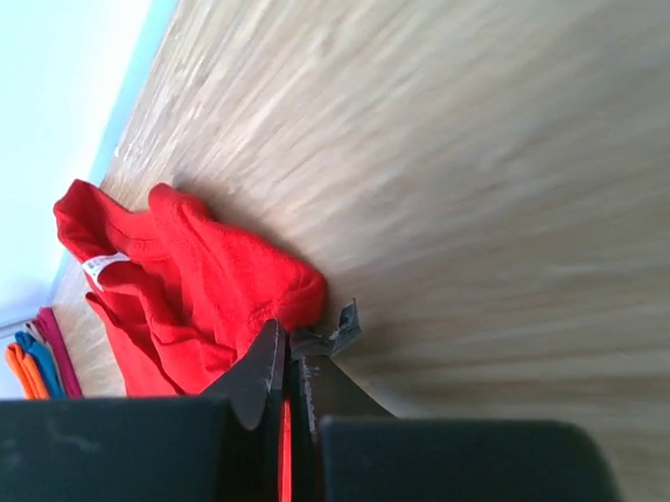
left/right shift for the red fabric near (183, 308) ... Left by 2.0 inches
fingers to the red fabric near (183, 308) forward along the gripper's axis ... 1.7 inches
